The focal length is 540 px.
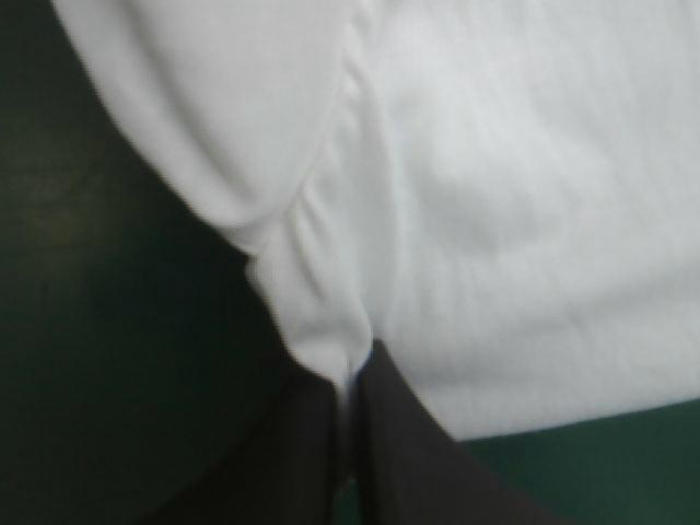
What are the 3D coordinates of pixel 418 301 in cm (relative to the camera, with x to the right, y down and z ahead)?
(1.5, 1.4, 11.1)

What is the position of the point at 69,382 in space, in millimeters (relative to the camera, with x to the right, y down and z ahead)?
(-55, 29, 110)

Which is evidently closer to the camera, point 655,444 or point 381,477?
point 381,477

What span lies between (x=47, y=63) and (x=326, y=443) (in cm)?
7.7

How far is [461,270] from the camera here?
112mm

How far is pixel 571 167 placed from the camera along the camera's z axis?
0.370ft

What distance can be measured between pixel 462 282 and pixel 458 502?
0.180 ft

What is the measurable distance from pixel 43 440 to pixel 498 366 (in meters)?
0.096

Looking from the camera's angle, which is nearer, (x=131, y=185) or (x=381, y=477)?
(x=381, y=477)

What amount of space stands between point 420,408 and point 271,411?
0.024m

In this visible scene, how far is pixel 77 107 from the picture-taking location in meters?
0.095

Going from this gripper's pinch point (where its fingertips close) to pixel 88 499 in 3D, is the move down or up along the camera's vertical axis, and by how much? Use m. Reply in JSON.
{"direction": "down", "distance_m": 0.026}

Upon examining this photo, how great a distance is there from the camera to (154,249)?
0.103 meters

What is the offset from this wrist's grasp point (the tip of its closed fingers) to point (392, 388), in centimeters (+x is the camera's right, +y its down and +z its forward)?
(0.6, -0.5, -2.7)

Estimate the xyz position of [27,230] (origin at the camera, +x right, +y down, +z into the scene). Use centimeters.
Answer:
(-5.8, -0.1, 10.0)

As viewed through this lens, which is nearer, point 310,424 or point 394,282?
point 310,424

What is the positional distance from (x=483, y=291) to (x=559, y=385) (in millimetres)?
29

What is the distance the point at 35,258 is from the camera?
4.01 inches

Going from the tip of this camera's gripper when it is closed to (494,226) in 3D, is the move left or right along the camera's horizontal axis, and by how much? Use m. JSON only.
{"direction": "right", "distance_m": 0.029}

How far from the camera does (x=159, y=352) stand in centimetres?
10.9

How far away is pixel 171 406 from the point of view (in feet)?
0.372

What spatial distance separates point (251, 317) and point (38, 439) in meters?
0.051

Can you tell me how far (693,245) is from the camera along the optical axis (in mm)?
119

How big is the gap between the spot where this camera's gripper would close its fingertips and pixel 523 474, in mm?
47

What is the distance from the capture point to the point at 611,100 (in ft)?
0.368
